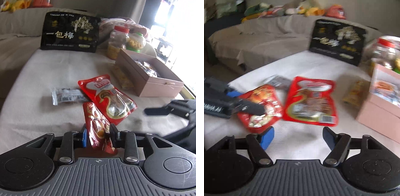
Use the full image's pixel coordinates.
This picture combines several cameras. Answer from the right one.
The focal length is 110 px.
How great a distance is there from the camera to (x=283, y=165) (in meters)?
0.050

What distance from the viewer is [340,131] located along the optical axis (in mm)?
180

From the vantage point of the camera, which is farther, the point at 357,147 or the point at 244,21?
the point at 244,21

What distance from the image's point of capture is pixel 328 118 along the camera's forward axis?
18.5 cm

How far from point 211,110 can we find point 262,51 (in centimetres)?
80.8

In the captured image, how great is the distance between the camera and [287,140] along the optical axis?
163 millimetres

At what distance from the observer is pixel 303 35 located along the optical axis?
1086 mm

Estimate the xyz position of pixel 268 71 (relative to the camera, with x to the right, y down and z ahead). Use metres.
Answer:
(-0.101, -0.080, 0.326)

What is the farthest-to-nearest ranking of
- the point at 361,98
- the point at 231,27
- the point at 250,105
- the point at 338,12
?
the point at 231,27
the point at 338,12
the point at 361,98
the point at 250,105

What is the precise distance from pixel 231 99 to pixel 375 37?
1089 millimetres

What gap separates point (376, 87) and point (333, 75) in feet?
0.443

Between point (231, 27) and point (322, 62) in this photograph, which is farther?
point (231, 27)

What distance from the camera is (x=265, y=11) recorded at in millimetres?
1271

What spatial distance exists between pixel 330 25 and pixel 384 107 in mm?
409

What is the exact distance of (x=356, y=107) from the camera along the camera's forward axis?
22.4 cm

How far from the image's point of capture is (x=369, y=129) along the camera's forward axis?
18.3 centimetres

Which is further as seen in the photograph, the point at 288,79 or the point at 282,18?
the point at 282,18

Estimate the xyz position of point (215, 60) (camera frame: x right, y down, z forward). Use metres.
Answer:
(-1.580, -0.714, 1.545)

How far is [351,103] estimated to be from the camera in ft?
0.725

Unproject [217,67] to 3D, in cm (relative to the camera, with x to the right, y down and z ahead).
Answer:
(-147.1, -55.6, 151.1)

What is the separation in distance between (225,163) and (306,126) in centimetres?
15.2

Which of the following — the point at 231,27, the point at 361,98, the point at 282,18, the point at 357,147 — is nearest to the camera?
the point at 357,147

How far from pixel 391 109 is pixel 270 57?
0.730 meters
